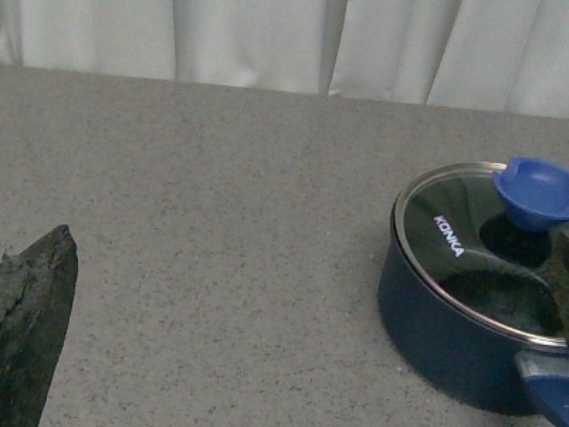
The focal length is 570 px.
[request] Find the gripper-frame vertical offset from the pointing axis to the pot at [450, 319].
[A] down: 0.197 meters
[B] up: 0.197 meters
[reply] A
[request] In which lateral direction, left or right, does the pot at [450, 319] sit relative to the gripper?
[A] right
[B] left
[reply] A
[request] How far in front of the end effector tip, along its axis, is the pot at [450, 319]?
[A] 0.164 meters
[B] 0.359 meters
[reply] A
